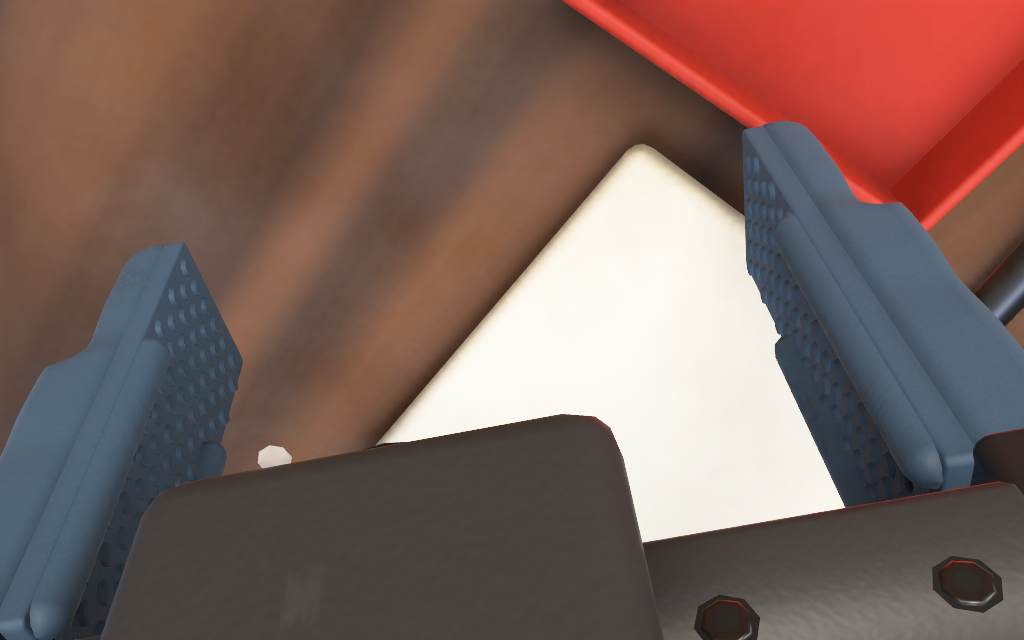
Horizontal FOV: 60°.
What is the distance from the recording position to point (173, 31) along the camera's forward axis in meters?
0.162

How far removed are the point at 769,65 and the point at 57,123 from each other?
5.39 inches

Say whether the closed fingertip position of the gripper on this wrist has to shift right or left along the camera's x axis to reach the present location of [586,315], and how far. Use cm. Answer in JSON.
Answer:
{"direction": "right", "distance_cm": 2.3}

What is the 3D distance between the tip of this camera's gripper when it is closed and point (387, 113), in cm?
3.7

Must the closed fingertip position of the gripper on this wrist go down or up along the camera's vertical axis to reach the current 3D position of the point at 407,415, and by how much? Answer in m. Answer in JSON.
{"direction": "down", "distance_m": 0.035}

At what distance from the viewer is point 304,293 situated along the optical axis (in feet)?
0.653

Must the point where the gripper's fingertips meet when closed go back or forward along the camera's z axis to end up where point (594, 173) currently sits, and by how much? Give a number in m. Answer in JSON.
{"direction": "forward", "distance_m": 0.028}

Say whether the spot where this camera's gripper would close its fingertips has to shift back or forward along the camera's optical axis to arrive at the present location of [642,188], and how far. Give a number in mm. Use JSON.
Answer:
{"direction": "forward", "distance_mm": 20}

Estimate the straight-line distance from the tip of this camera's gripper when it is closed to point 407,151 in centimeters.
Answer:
3.4

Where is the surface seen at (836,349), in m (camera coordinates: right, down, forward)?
(0.039, 0.004, 0.106)

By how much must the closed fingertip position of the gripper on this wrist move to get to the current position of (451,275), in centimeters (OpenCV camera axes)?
(-0.7, 0.2, 4.1)

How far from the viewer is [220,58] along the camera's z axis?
0.165 metres

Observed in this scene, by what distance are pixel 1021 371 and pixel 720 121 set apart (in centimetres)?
9.8

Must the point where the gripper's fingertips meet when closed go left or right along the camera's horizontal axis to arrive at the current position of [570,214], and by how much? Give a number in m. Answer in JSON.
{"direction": "right", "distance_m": 0.019}

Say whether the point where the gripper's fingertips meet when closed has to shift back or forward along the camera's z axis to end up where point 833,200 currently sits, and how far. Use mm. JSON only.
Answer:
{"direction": "back", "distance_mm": 34}

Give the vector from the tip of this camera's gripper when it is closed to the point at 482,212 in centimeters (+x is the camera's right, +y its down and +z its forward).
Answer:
(0.0, -1.1, 3.2)

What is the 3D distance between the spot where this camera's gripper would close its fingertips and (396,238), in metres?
0.039

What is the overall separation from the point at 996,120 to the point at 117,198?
17.5 cm

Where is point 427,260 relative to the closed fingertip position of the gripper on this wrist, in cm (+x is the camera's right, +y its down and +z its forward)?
(-1.2, -0.1, 3.8)

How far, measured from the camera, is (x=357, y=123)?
17.5 cm
